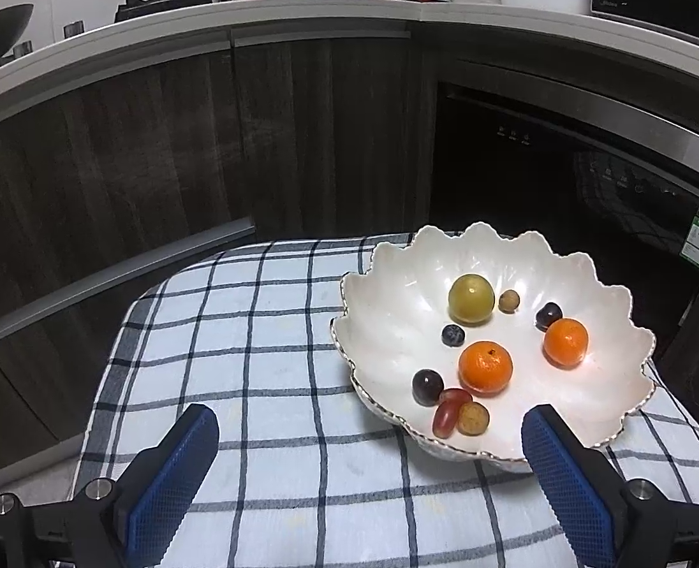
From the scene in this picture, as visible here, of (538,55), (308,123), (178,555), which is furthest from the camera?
(308,123)

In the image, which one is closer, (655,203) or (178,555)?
(178,555)

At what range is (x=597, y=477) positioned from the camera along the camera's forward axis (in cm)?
6.8

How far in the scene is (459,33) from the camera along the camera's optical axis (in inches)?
24.48

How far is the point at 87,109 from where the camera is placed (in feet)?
1.475

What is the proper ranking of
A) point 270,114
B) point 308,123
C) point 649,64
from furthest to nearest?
point 308,123 → point 270,114 → point 649,64

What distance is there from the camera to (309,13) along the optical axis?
1.759 ft

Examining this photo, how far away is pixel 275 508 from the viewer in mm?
249

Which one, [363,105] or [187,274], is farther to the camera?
[363,105]

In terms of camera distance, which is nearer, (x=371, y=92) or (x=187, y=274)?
(x=187, y=274)

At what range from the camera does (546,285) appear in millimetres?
392

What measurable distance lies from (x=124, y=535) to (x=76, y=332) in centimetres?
71.6

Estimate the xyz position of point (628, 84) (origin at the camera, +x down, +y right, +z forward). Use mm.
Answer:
(-291, 391, 398)

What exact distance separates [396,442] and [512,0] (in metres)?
0.968

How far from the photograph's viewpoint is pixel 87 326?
61.0 centimetres

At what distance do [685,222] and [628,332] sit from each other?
267 mm

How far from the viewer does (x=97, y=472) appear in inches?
9.98

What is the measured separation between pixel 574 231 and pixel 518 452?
473mm

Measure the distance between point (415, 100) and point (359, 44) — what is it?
191mm

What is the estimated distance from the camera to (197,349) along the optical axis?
1.233 feet

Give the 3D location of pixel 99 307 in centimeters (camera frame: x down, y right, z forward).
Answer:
(3.8, -45.8, 60.9)

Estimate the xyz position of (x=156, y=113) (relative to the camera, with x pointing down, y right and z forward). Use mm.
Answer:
(-268, -304, 519)

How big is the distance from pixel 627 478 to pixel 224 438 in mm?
340
